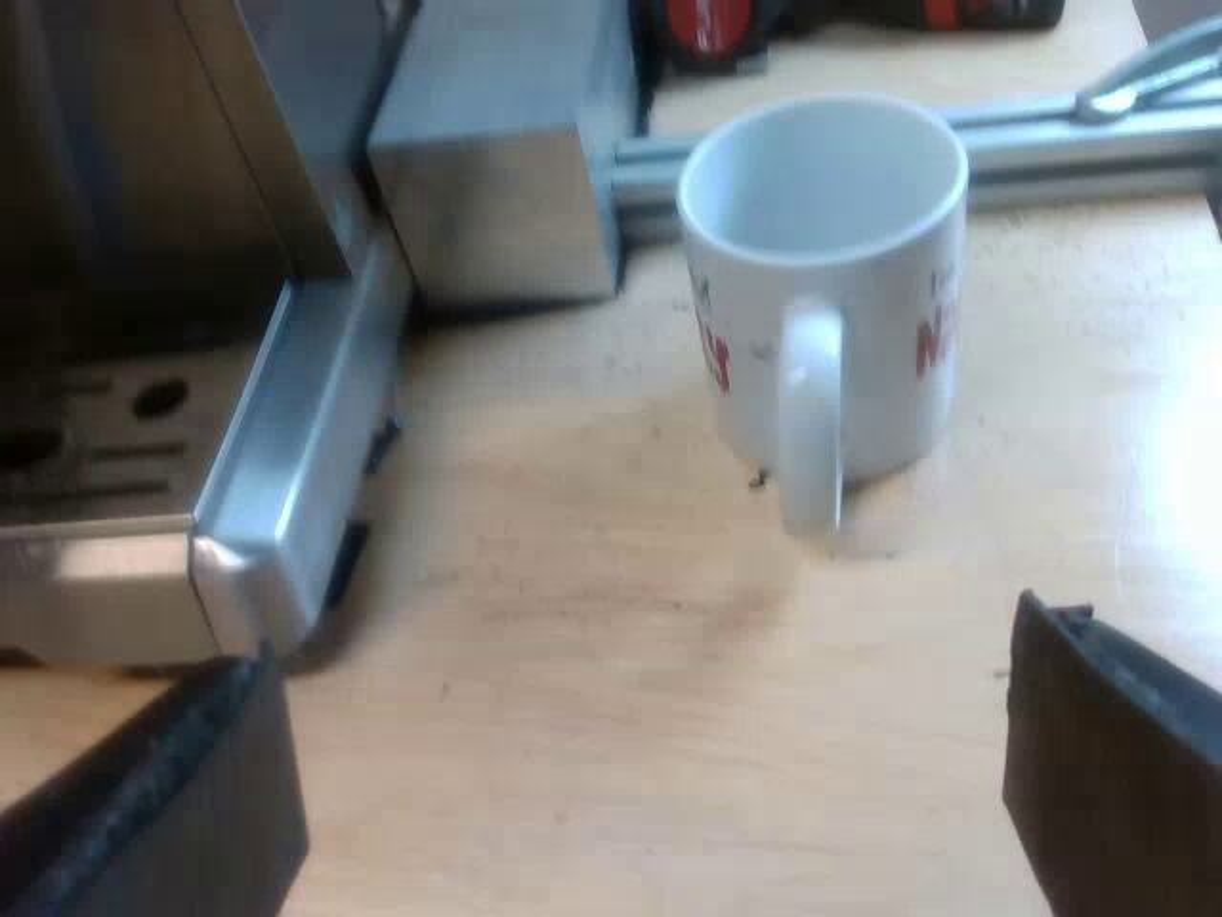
**Question:** How wide is the white mug, so I know how far to open the claw?
[a] 0.037 meters [b] 0.075 meters [c] 0.154 meters [d] 0.316 meters
**Answer:** b

**Question:** How much length does the white mug have?
[a] 0.020 meters [b] 0.118 meters [c] 0.065 meters [d] 0.036 meters
**Answer:** b

**Question:** What's the distance from my viewpoint to the espresso machine at (205, 266)?
[a] 0.740 meters [b] 0.408 meters [c] 0.225 meters [d] 1.341 meters
**Answer:** b

